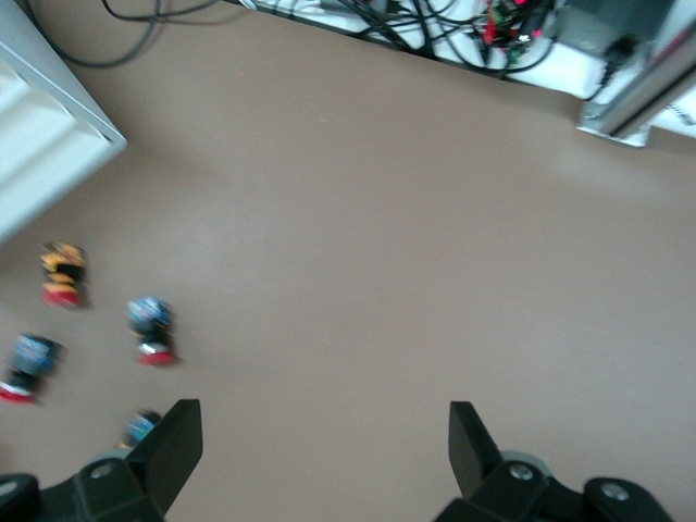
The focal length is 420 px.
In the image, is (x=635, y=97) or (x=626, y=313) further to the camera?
(x=626, y=313)

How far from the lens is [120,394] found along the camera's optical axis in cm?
52.7

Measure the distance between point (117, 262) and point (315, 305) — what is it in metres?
0.270

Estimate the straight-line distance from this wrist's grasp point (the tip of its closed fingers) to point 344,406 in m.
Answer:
0.361

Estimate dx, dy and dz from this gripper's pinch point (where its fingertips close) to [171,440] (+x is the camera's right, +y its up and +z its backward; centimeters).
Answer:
(-4.4, 0.9, 3.8)

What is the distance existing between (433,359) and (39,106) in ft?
1.763

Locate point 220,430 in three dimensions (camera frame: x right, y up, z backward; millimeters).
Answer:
(-160, -201, -512)

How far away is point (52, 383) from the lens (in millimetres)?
534

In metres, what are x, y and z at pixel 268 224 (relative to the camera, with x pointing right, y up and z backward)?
(-0.108, 0.054, -0.549)

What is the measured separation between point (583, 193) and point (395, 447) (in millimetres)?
393

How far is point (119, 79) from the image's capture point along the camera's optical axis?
0.595 metres

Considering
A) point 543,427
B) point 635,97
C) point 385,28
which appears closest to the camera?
point 635,97

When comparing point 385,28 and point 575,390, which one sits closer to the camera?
point 575,390

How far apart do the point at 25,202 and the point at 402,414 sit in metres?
0.558

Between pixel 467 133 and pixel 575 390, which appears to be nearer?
pixel 575 390

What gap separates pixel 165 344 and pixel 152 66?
39.1cm

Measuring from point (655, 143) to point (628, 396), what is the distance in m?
0.321

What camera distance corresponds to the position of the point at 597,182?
0.532m

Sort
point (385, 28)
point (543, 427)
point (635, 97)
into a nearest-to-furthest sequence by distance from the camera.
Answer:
point (635, 97) < point (543, 427) < point (385, 28)

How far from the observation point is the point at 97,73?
59.9 centimetres

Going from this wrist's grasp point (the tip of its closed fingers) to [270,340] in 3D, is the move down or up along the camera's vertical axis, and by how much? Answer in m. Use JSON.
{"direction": "down", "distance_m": 0.032}

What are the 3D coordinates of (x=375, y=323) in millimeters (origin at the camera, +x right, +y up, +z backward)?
(30, -71, -522)

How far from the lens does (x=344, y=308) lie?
0.527 m

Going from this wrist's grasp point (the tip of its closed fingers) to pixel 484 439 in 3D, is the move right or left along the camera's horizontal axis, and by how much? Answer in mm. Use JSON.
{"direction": "right", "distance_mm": 49}

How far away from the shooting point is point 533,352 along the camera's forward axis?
0.505m

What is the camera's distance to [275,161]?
22.12 inches

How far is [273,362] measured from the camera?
52.2cm
